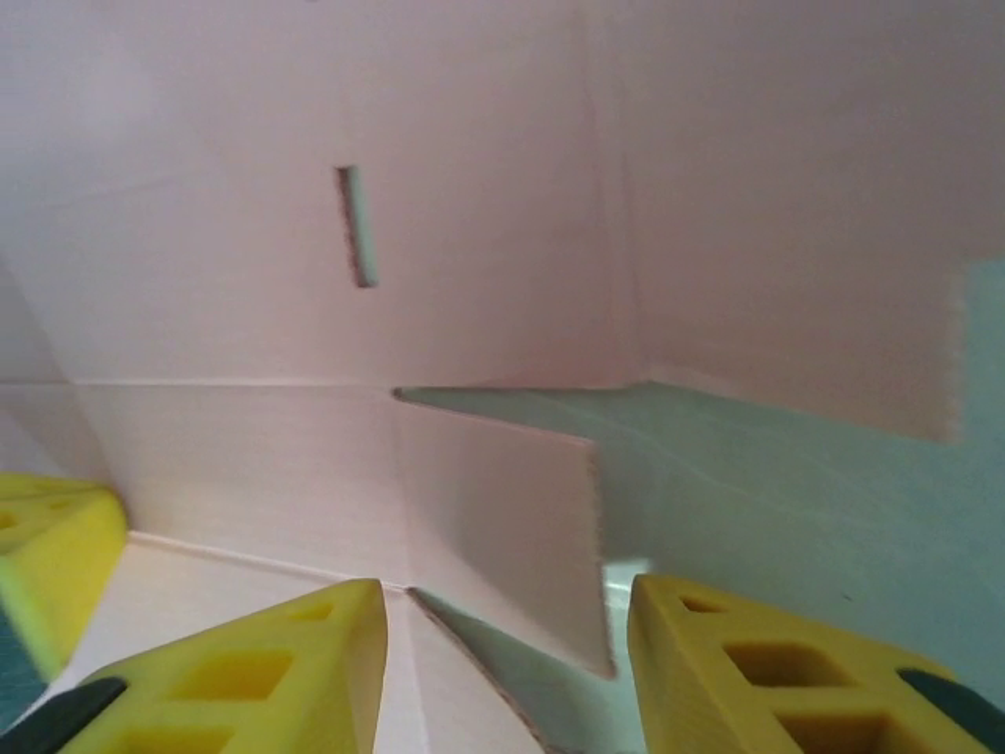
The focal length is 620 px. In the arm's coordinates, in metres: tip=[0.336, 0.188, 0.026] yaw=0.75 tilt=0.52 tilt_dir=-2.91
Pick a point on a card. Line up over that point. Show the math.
Card: pixel (503, 503)
Spot straight below the gripper: (542, 567)
Error right in the image ≈ -0.007 m
Error up in the image ≈ 0.010 m
Image right, in the arm's axes = (cos(yaw), sin(yaw)) = (cos(0.75), sin(0.75)) = (0.732, 0.682)
Image up, in the arm's axes = (-sin(yaw), cos(yaw)) = (-0.682, 0.732)
Move = error right × image right + error up × image up = -0.007 × (0.732, 0.682) + 0.010 × (-0.682, 0.732) = (-0.012, 0.003) m
New position = tip + move = (0.336, 0.188) + (-0.012, 0.003) = (0.324, 0.191) m
Distance to move = √((-0.012)² + 0.003²) = 0.012 m
Lined up before the move (within 0.02 m)? 0.012 < 0.02, so yes
